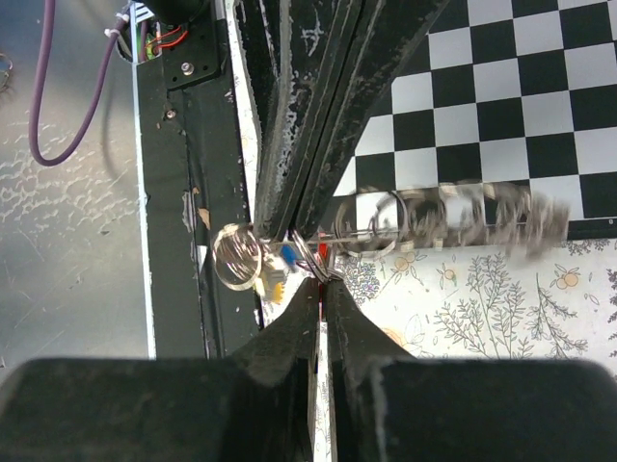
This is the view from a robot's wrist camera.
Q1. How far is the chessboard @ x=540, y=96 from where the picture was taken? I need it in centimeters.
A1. 33.2 centimeters

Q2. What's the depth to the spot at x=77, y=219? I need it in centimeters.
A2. 49.9 centimeters

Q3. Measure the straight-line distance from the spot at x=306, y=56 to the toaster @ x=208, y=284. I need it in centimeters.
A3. This photo doesn't show any toaster.

